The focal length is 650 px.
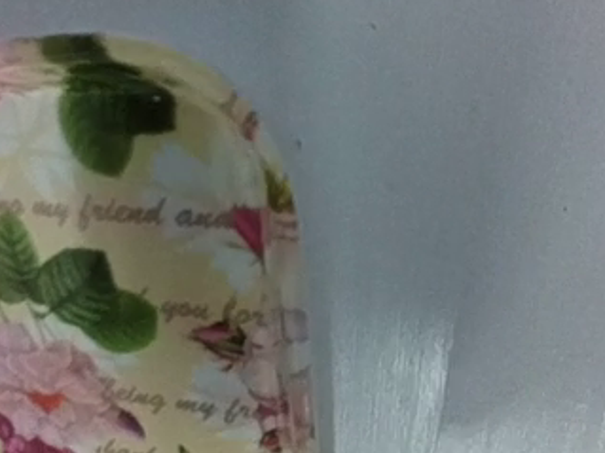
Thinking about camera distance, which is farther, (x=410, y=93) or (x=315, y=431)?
(x=315, y=431)

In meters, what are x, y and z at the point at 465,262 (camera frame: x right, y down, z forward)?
(0.024, 0.005, 0.094)

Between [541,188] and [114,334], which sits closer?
[541,188]

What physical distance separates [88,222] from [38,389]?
0.04m

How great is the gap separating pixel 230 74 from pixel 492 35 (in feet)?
0.12

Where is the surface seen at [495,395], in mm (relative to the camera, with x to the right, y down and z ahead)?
(32, 28, 102)

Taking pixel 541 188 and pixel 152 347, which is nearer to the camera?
pixel 541 188

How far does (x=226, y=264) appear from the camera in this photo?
0.326 feet

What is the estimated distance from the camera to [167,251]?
0.330 feet

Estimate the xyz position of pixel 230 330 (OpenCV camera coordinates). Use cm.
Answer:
(-1.2, 1.7, 10.4)

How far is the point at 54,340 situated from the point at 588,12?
0.338ft

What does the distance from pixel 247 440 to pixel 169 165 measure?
0.05 meters

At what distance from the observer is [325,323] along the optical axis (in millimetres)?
101

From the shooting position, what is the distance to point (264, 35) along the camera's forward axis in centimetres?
8.7

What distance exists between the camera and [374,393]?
0.11 metres

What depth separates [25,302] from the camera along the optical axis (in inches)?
4.39

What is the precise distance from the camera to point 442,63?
8.3 centimetres

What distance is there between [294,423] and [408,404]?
20mm

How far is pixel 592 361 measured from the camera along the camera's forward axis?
95 mm

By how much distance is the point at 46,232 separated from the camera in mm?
104

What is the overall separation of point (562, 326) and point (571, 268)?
0.01m
